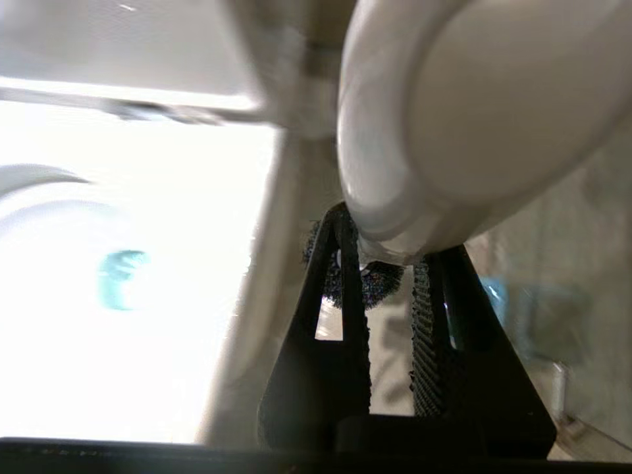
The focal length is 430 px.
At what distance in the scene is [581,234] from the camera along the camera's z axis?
72.2cm

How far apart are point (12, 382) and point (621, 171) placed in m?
0.972

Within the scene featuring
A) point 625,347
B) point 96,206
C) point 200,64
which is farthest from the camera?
point 625,347

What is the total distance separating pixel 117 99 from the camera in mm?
348

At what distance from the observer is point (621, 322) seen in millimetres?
694

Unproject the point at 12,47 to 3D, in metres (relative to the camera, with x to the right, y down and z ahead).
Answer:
(-0.203, -0.127, 0.296)

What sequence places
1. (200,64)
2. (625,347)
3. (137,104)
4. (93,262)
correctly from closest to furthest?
(200,64) < (137,104) < (93,262) < (625,347)

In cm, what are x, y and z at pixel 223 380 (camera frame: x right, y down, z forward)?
(-7.7, 11.9, 35.9)

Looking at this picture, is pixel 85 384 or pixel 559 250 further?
pixel 559 250

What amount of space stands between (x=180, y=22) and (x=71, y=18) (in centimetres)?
6.9

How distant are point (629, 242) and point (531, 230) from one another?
0.175m

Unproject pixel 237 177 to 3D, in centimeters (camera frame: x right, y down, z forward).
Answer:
(-6.7, -5.2, 37.0)

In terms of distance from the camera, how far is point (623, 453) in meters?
0.653

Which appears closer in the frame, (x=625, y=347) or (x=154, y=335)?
(x=154, y=335)

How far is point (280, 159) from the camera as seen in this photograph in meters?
0.379

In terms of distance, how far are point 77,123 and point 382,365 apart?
1.909 feet

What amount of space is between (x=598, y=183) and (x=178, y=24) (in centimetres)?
76.2

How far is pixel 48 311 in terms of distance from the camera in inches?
20.70

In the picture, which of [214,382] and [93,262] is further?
[93,262]

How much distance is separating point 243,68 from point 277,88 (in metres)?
0.051

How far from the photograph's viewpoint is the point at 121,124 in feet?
1.248

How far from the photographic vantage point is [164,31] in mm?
261

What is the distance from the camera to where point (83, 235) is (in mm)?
518
